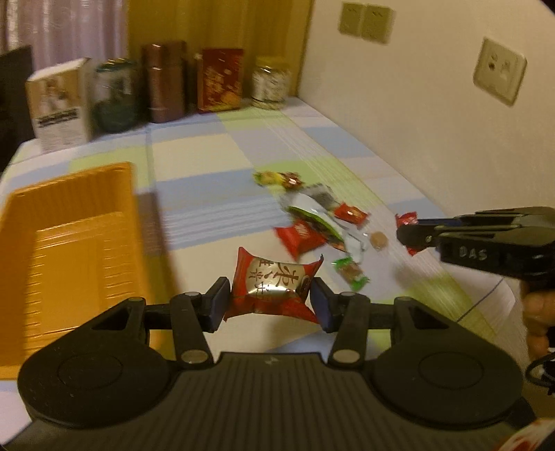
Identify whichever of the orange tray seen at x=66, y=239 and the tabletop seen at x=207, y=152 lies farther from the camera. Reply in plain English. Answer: Given the orange tray seen at x=66, y=239 and the tabletop seen at x=207, y=152, the farther one from the lens is the tabletop.
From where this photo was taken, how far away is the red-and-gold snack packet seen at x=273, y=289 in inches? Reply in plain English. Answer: In camera coordinates, the red-and-gold snack packet seen at x=273, y=289 has a depth of 5.6in.
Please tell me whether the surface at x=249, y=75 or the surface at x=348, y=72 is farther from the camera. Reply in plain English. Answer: As for the surface at x=249, y=75 and the surface at x=348, y=72, the farther away is the surface at x=249, y=75.
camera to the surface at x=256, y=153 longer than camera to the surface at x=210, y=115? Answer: no
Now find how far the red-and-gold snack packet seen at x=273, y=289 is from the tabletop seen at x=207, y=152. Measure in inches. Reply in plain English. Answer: The distance of the tabletop seen at x=207, y=152 from the red-and-gold snack packet seen at x=273, y=289 is about 15.0in.
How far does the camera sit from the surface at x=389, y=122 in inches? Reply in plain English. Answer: Along the camera's viewing axis, the surface at x=389, y=122 is 19.3in out.
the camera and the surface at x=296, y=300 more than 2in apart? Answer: yes
